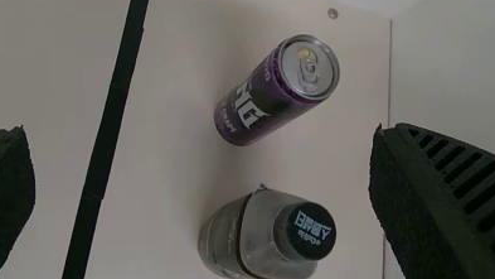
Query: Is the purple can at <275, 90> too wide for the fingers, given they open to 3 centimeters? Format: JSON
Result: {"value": true}
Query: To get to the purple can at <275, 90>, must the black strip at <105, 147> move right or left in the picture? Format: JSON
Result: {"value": "right"}
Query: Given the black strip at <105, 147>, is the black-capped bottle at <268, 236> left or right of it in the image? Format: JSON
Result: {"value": "right"}
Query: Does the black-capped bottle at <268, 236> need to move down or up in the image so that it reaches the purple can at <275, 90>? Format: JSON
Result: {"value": "up"}
